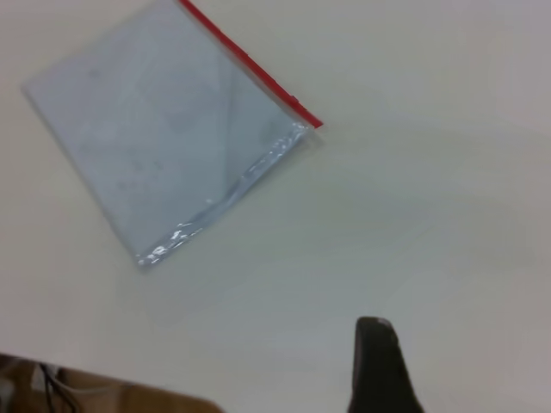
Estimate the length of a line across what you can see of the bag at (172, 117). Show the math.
True span ≈ 23.2 cm
Endpoints: (82, 179), (255, 62)
Span in the image = √((255 - 82)² + (179 - 62)²) = 209 px
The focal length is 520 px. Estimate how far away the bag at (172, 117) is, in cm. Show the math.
Depth = focal length · true span / span in the image = 520 · 23.2 / 209 = 57.7 cm
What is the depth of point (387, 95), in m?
0.56
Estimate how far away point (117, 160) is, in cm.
57.6
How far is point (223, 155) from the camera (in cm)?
55.8
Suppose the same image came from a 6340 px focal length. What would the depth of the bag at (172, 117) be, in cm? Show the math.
Depth = focal length · true span / span in the image = 6340 · 23.2 / 209 = 703.8 cm
